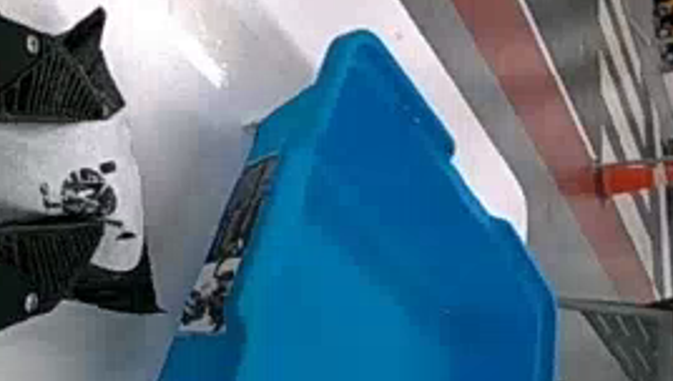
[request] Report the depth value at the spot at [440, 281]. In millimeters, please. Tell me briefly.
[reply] The distance between the lens and the spot at [440, 281] is 443 millimeters.
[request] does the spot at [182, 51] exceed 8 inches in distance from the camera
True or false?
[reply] true
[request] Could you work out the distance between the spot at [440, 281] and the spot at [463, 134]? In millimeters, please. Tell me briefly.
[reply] The straight-line distance between the spot at [440, 281] and the spot at [463, 134] is 178 millimeters.
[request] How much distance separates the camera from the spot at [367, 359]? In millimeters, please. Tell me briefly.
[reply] From where the picture was taken, the spot at [367, 359] is about 385 millimeters away.
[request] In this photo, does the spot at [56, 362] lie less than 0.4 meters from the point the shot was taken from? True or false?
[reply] true
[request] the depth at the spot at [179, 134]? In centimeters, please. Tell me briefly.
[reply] In camera coordinates, the spot at [179, 134] has a depth of 25.9 centimeters.
